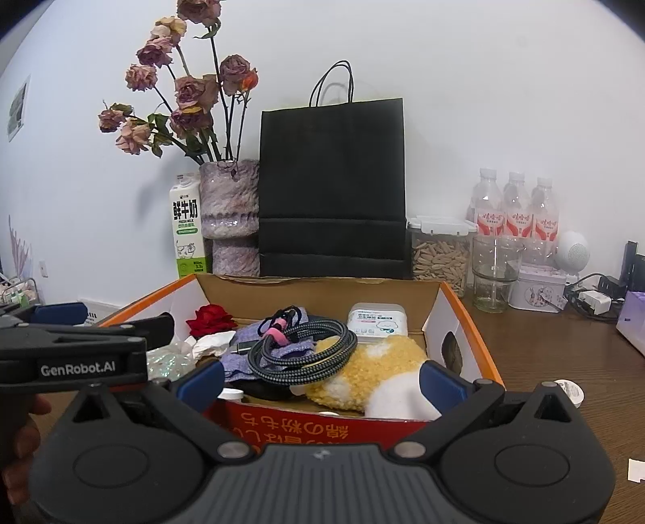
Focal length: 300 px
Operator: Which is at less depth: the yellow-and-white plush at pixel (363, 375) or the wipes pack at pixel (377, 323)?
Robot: the yellow-and-white plush
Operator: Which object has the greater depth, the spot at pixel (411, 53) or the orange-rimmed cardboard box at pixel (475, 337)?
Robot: the spot at pixel (411, 53)
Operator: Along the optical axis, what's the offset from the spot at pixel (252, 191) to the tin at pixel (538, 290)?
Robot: -0.131 metres
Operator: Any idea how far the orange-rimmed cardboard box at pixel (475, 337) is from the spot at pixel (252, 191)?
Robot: 0.462 metres
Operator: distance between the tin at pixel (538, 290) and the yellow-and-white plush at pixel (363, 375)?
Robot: 0.378 metres
